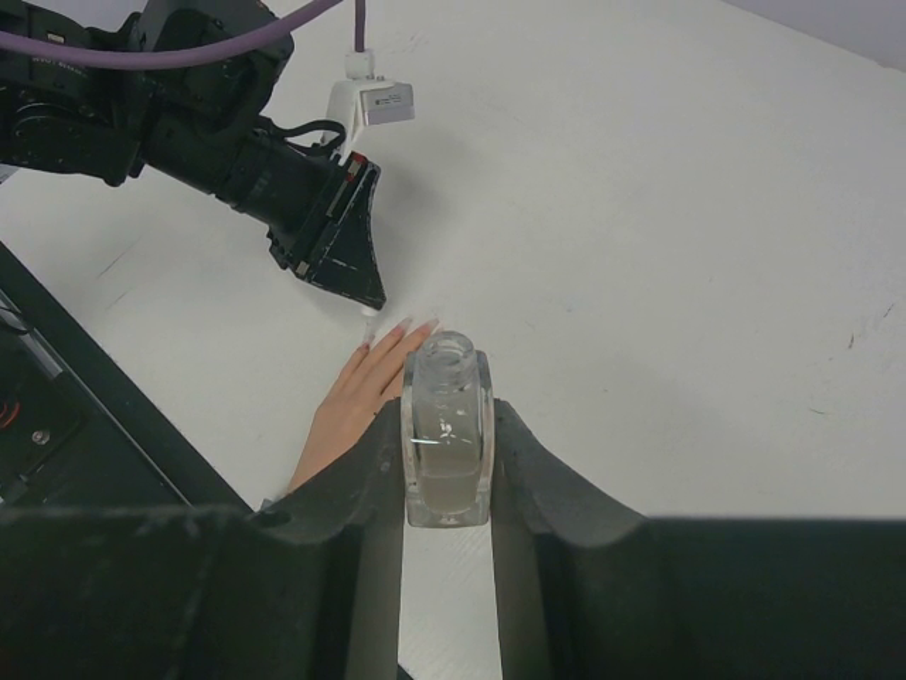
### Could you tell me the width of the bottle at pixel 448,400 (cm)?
2.0 cm

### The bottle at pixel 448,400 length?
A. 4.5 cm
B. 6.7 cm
A

